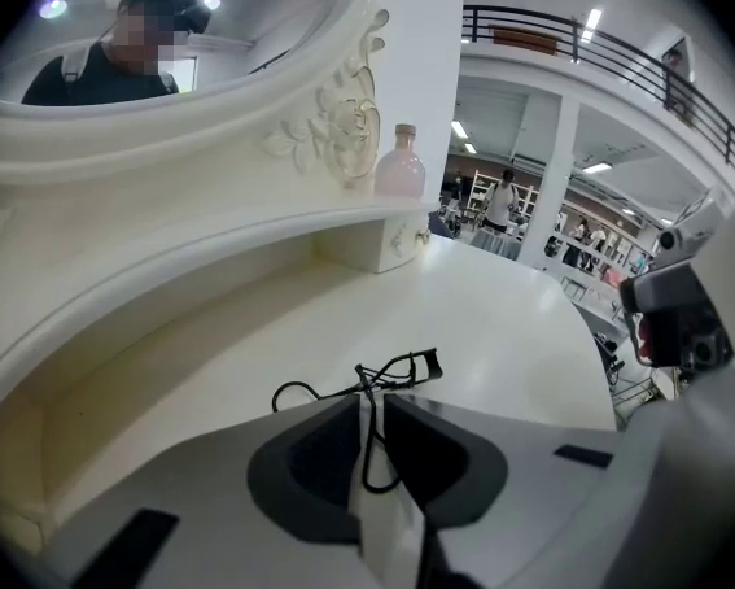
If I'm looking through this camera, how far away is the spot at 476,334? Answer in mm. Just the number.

174

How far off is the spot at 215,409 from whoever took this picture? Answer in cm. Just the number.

9.2

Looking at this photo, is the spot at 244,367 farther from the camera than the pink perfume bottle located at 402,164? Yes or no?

No

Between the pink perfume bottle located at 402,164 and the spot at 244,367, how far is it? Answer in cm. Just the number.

30.6

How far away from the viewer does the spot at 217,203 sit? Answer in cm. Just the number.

14.8

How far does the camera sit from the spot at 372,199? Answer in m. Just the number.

0.219

